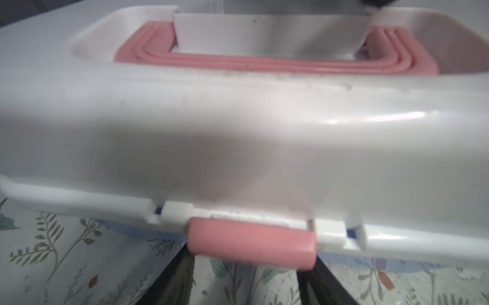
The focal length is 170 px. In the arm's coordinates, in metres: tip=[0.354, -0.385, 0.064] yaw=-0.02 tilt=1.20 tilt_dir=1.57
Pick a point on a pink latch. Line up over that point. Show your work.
Pink latch: pixel (240, 238)
Spot straight below the gripper: (243, 251)
Gap right in the image ≈ 0.000 m
Gap up in the image ≈ -0.005 m (measured in the arm's xy plane; from this camera angle, the point appears above the landing spot)
Image right, in the arm's axes = (cos(yaw), sin(yaw)) = (cos(-0.02), sin(-0.02)) = (1.000, -0.020)
Image up, in the arm's axes = (-sin(yaw), cos(yaw)) = (0.020, 1.000)
Move = gap right · image right + gap up · image up = 0.000 · (1.000, -0.020) + (-0.005) · (0.020, 1.000) = (0.000, -0.005) m
Goal = tip + move = (0.354, -0.385) + (0.000, -0.005) = (0.354, -0.390) m
Distance to move = √(0.000² + (-0.005)²) = 0.005 m
Lined up before moving (within 0.02 m)? 0.005 < 0.02, so yes
